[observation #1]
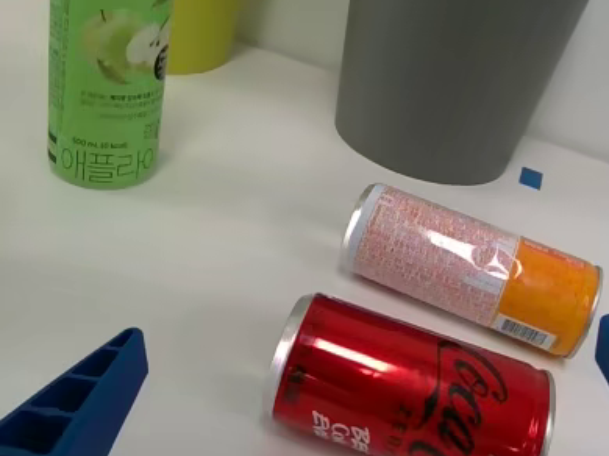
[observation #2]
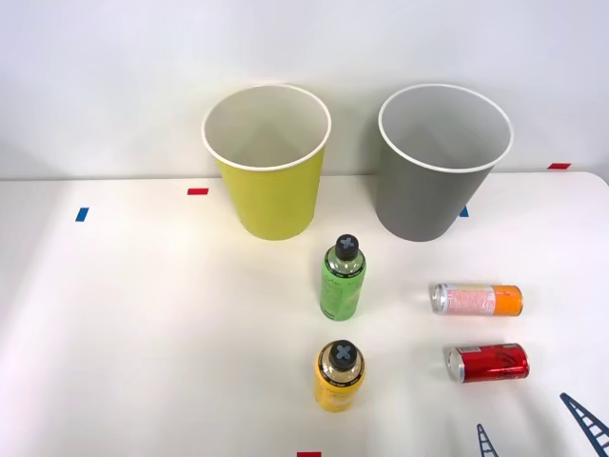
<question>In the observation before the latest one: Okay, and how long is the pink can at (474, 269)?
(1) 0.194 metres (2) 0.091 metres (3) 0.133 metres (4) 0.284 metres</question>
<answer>(3)</answer>
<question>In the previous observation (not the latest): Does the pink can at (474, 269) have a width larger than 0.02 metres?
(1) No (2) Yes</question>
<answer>(2)</answer>
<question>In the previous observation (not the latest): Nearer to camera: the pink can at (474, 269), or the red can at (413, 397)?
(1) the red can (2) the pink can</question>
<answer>(1)</answer>
